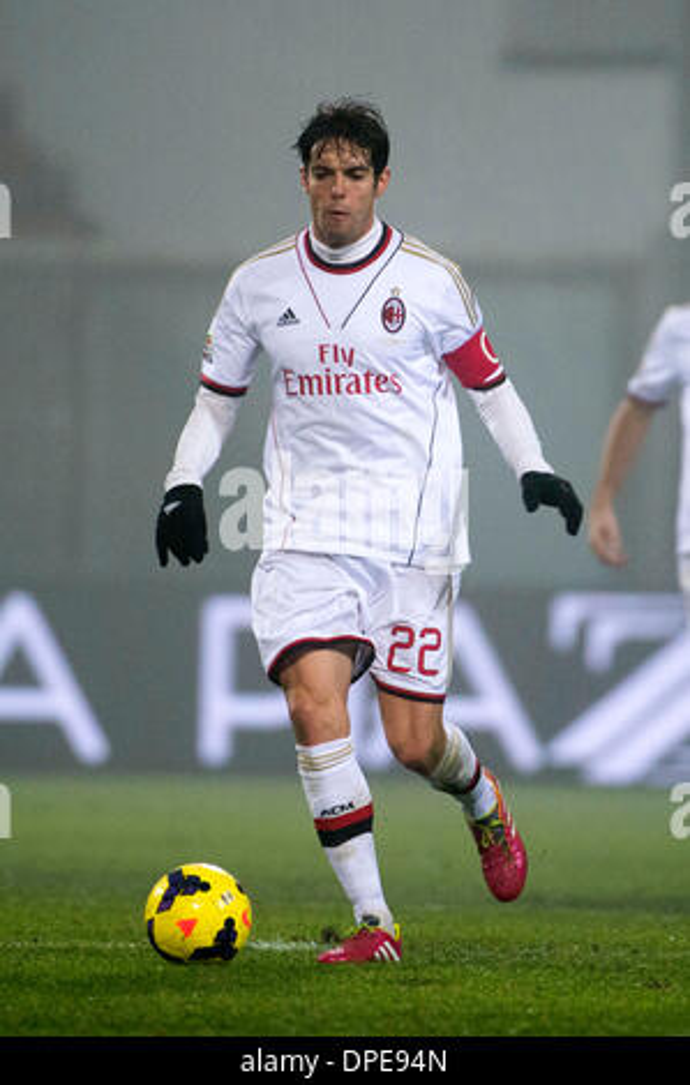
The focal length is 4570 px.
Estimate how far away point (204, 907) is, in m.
11.625
